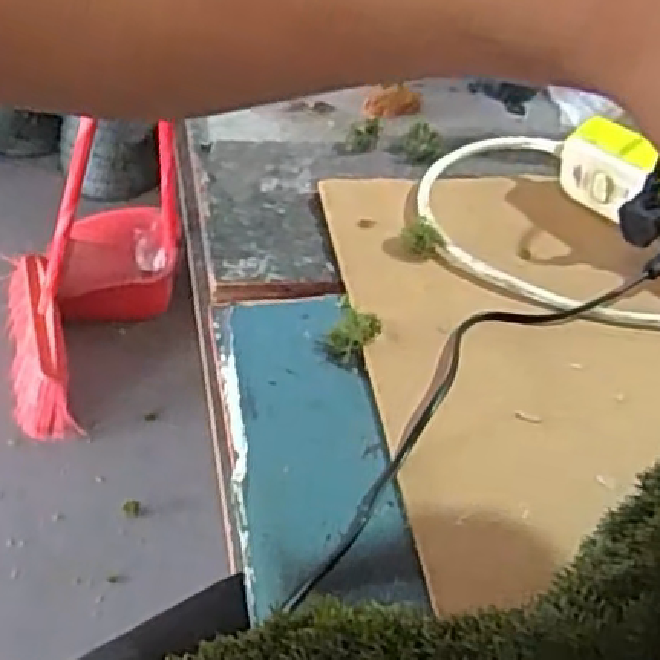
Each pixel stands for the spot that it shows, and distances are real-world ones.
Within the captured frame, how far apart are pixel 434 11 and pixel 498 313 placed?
1.177ft

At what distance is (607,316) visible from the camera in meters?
0.60

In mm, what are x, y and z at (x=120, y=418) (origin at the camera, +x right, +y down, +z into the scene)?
(-347, 148, 1486)

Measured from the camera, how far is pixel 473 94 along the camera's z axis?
81.4cm

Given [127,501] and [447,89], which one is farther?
[127,501]

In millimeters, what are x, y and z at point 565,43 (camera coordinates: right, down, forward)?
(55, -67, 231)

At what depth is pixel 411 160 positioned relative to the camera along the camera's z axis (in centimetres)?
71.8

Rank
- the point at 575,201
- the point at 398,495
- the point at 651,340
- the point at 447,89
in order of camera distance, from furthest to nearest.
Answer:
the point at 447,89
the point at 575,201
the point at 651,340
the point at 398,495

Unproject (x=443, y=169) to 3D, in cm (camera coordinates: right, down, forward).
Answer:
(8.1, -11.4, 69.0)

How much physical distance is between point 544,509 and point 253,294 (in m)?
0.23

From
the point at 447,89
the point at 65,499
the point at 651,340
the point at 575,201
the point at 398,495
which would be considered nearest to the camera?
the point at 398,495

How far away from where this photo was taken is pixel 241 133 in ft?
2.41

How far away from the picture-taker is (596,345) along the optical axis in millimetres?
583

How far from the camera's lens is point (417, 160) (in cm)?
71.7

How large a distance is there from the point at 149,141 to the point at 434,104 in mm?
1166

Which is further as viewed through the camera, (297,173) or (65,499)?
(65,499)

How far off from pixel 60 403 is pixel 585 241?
99.0 cm

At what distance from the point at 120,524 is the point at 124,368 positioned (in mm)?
320

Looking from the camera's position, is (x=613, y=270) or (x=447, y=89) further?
(x=447, y=89)

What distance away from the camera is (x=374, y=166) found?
2.342 ft

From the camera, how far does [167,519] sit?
1355 mm

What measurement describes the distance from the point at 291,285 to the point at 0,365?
3.475ft

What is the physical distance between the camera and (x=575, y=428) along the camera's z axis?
0.53 metres
